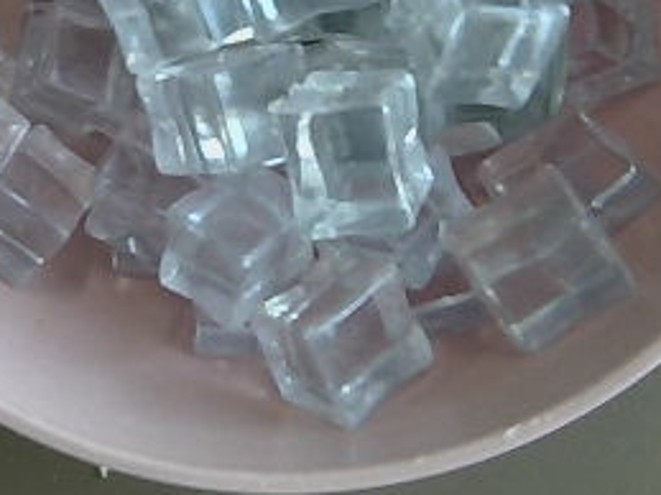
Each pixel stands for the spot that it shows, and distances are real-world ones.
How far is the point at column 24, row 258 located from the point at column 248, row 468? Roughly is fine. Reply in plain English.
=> They're about 7 centimetres apart.
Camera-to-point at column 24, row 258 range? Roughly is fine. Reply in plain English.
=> Around 24 centimetres.
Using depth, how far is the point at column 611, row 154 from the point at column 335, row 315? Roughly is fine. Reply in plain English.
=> I'd say 6 centimetres.
